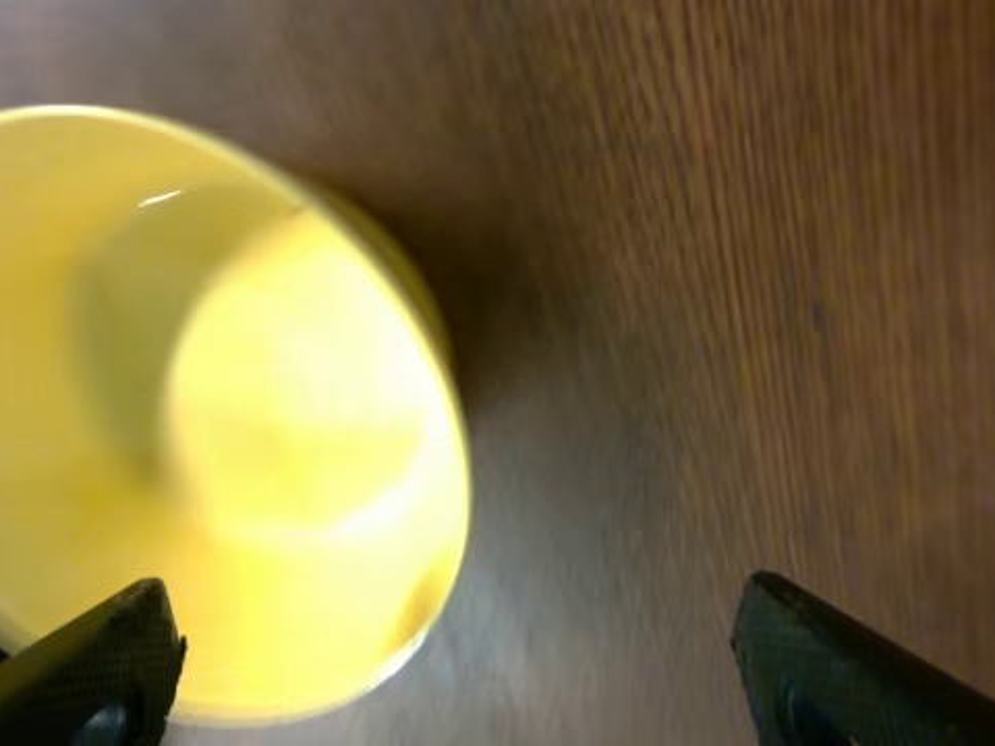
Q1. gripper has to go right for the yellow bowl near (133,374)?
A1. no

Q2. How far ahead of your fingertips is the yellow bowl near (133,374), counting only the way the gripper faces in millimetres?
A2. 71

